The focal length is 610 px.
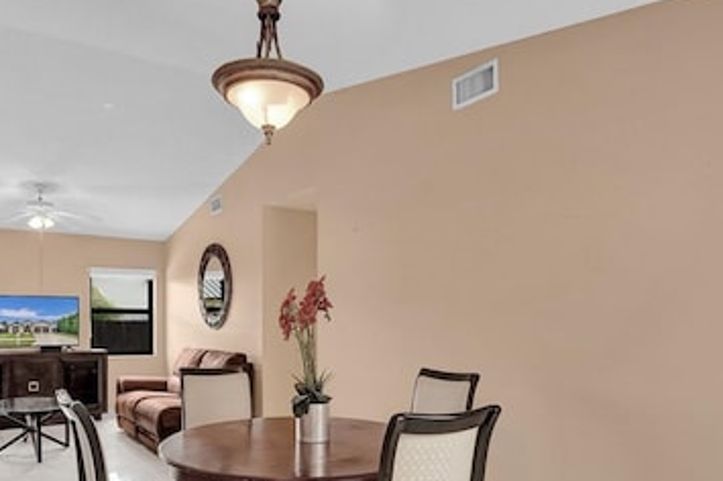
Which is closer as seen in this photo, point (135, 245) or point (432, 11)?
point (432, 11)

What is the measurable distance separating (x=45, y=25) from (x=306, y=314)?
236 cm

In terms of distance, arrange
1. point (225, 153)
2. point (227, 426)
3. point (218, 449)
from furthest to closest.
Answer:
1. point (225, 153)
2. point (227, 426)
3. point (218, 449)

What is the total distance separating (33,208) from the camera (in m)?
6.53

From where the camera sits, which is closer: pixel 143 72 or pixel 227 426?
pixel 227 426

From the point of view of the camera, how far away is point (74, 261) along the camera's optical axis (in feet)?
25.2

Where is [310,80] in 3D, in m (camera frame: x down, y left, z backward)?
(-0.61, 0.20, -2.47)

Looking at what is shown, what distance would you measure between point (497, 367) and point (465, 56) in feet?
5.92

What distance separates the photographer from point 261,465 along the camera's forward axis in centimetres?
209

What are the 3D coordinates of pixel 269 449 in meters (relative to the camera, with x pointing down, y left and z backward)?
(0.84, 0.37, -2.36)

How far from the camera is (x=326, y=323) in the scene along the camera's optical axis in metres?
4.64

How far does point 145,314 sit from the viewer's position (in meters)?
8.21

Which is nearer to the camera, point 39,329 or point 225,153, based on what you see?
point 225,153

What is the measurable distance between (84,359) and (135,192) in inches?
86.2

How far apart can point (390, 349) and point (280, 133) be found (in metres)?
2.35

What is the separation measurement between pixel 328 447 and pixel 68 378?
5.74 meters

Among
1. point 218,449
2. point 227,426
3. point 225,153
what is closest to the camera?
point 218,449

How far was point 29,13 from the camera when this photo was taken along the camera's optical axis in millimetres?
3296

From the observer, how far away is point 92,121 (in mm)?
4933

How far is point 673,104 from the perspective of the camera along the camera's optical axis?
106 inches

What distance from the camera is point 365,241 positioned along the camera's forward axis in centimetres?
437

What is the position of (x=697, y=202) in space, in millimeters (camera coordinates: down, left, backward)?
(-138, -1350, -2562)

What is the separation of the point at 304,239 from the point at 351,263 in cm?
148
